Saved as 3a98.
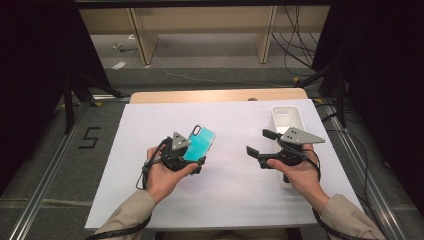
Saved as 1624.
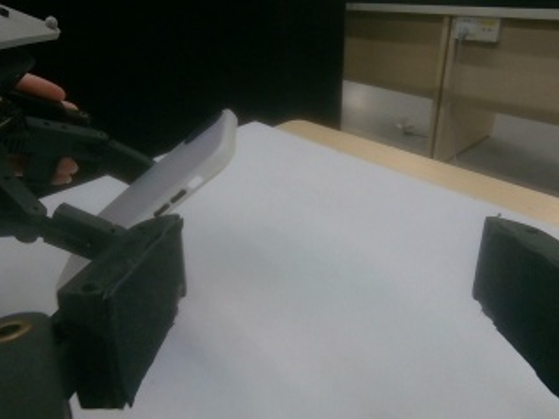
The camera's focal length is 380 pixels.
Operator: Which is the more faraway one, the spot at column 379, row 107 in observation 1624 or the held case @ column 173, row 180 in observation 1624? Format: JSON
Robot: {"value": "spot at column 379, row 107 in observation 1624"}
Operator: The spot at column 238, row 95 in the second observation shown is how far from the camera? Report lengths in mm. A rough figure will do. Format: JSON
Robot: {"value_mm": 1399}
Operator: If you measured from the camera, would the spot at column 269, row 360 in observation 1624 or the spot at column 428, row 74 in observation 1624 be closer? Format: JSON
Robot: {"value": "spot at column 269, row 360 in observation 1624"}
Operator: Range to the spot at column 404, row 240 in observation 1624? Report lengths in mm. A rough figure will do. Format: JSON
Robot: {"value_mm": 366}
